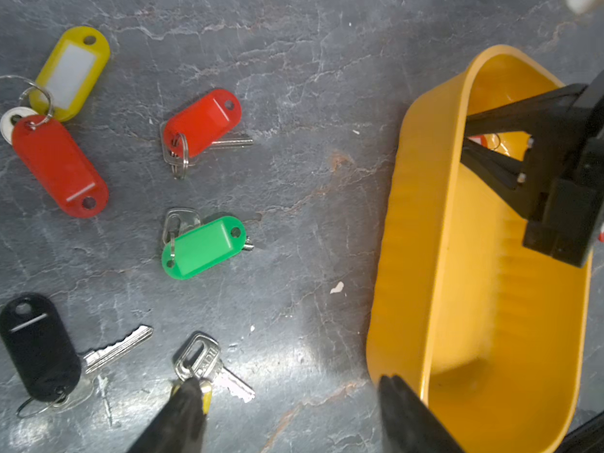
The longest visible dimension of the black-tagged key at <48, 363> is 49 mm.
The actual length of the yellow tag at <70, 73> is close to 40 mm.
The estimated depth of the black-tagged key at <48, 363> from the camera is 151 mm.
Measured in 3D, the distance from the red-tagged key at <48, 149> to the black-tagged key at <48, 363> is 93 mm.
